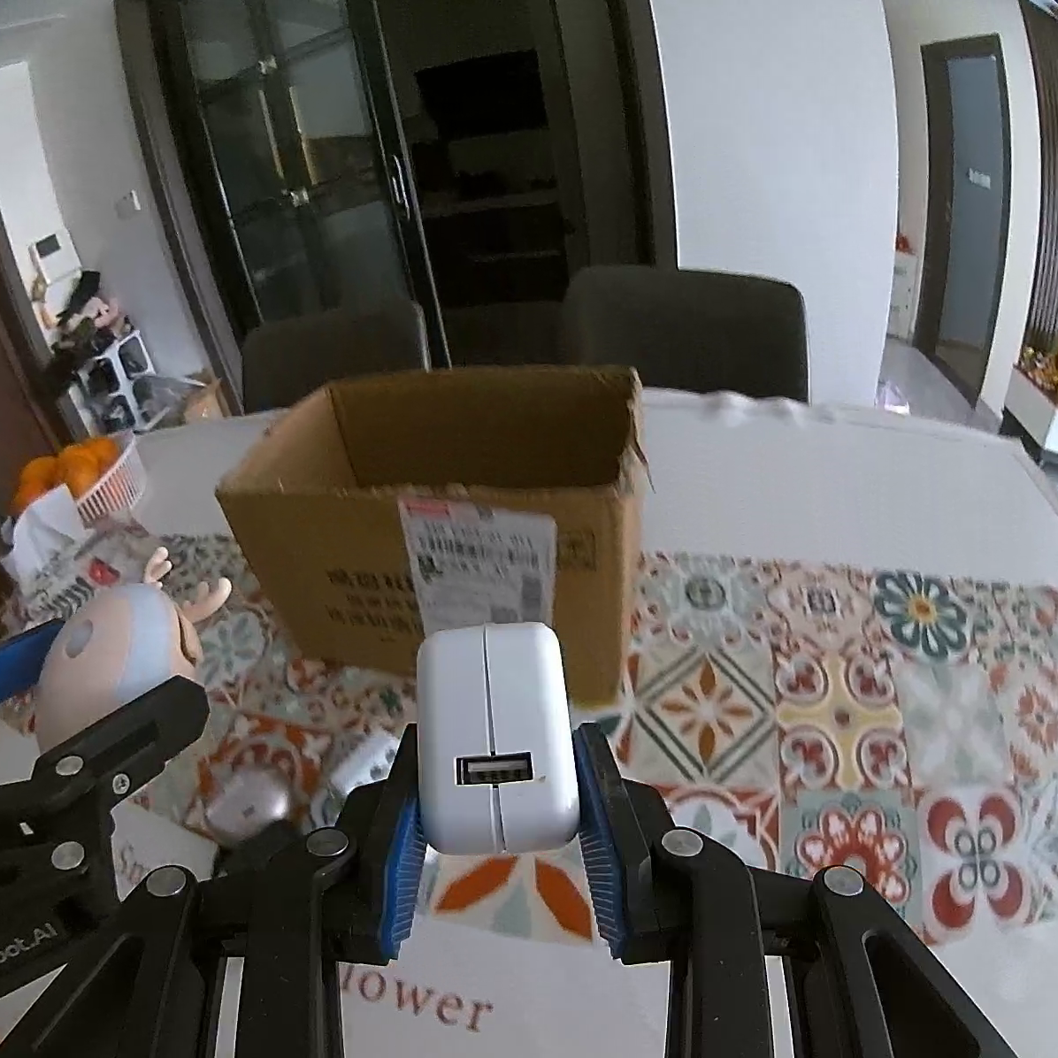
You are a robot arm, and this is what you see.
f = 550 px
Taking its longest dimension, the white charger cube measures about 42 mm.
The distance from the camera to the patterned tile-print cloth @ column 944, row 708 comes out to 274 mm.
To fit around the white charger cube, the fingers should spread 27 mm.
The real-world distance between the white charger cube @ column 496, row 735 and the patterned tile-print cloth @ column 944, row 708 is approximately 352 mm.
